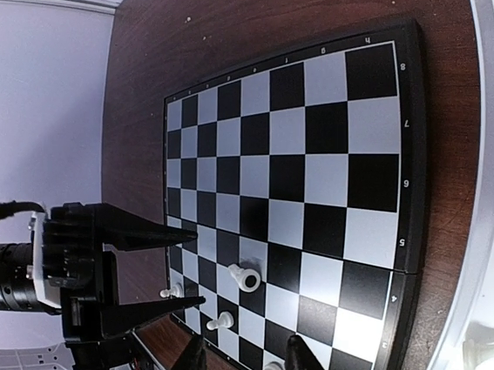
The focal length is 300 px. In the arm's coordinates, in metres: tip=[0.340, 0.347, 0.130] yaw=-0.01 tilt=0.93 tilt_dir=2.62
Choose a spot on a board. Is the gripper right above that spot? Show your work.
Board: at (295, 158)
Where the gripper would land: (374, 282)
Gap right in the image ≈ -0.057 m
Gap up in the image ≈ 0.075 m
Image right, in the arm's axes = (cos(yaw), sin(yaw)) = (cos(-0.01), sin(-0.01)) = (1.000, -0.010)
Image up, in the arm's axes = (-sin(yaw), cos(yaw)) = (0.010, 1.000)
Move = gap right × image right + gap up × image up = -0.057 × (1.000, -0.010) + 0.075 × (0.010, 1.000) = (-0.056, 0.076) m
Target = tip + move = (0.340, 0.347) + (-0.056, 0.076) = (0.284, 0.423) m
Length of the move = √((-0.056)² + 0.076²) = 0.094 m
Lined up (within 0.02 m)? 0.094 ≥ 0.02, so no
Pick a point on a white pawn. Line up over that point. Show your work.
White pawn: at (226, 320)
Where the gripper would land: (374, 282)
Gap right in the image ≈ -0.131 m
Gap up in the image ≈ -0.062 m
Image right, in the arm's axes = (cos(yaw), sin(yaw)) = (cos(-0.01), sin(-0.01)) = (1.000, -0.010)
Image up, in the arm's axes = (-sin(yaw), cos(yaw)) = (0.010, 1.000)
Move = gap right × image right + gap up × image up = -0.131 × (1.000, -0.010) + (-0.062) × (0.010, 1.000) = (-0.132, -0.061) m
Target = tip + move = (0.340, 0.347) + (-0.132, -0.061) = (0.208, 0.286) m
Length of the move = √((-0.132)² + (-0.061)²) = 0.145 m
Lined up before the move (within 0.02 m)? 0.145 ≥ 0.02, so no
